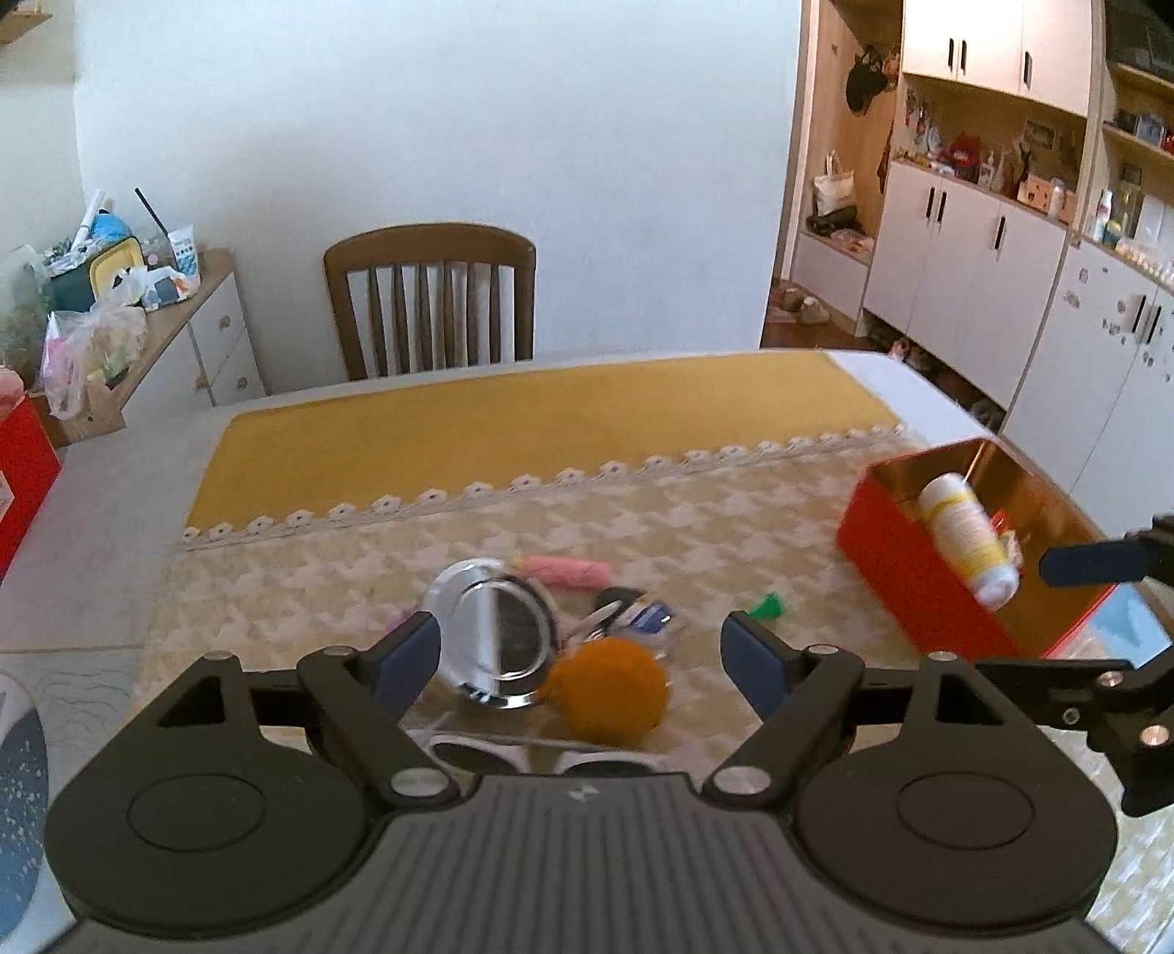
> Ignore everything else; how wide is the fuzzy orange ball (inches)? Roughly is fine. Digits only.
2
> How far away from the viewer does the fuzzy orange ball sit (inches)? Roughly is fine. Digits only.
9
> Estimate how far from the lens the silver round lid near (499, 630) is. Give it in inches. Roughly is fine. Digits only.
10
